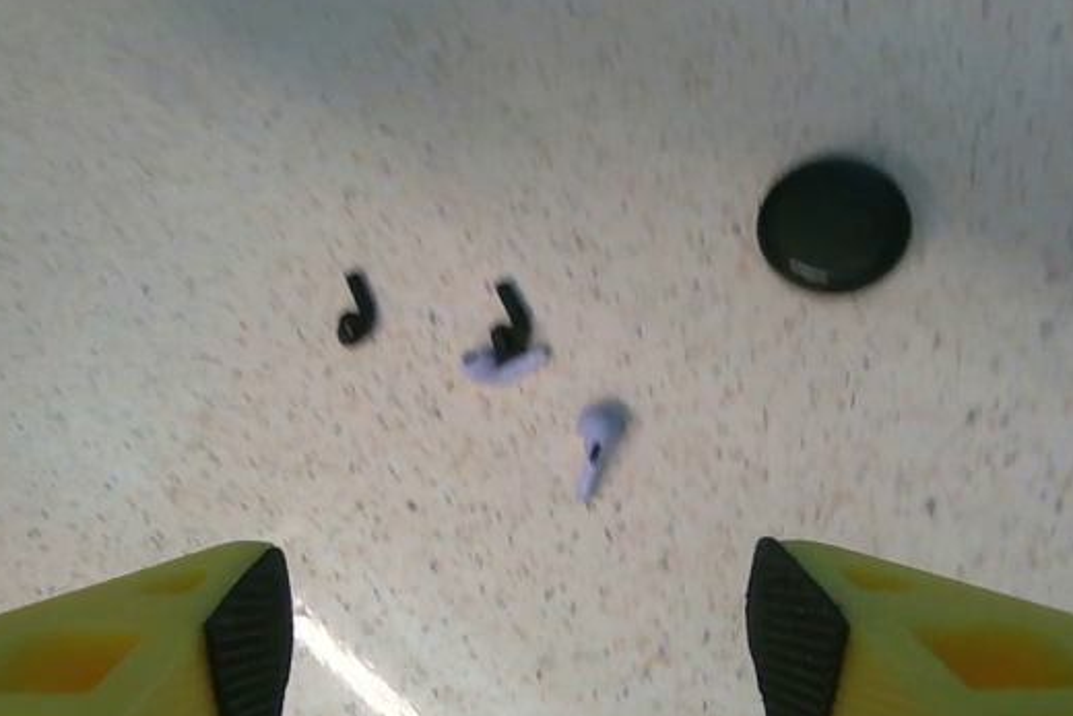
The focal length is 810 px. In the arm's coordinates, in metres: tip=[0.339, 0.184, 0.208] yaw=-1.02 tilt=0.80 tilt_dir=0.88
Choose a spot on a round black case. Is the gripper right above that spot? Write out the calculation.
Round black case: pixel (834, 221)
Going straight down, the gripper lands at: (707, 539)
Error right in the picture ≈ 0.052 m
Error up in the picture ≈ 0.100 m
Picture right, in the arm's axes = (cos(yaw), sin(yaw)) = (cos(-1.02), sin(-1.02)) = (0.523, -0.852)
Picture up, in the arm's axes = (-sin(yaw), cos(yaw)) = (0.852, 0.523)
Move = error right × picture right + error up × picture up = 0.052 × (0.523, -0.852) + 0.100 × (0.852, 0.523) = (0.112, 0.008) m
New position = tip + move = (0.339, 0.184) + (0.112, 0.008) = (0.451, 0.192) m
Length of the move = √(0.112² + 0.008²) = 0.112 m
Lined up (within 0.02 m)? 0.112 ≥ 0.02, so no
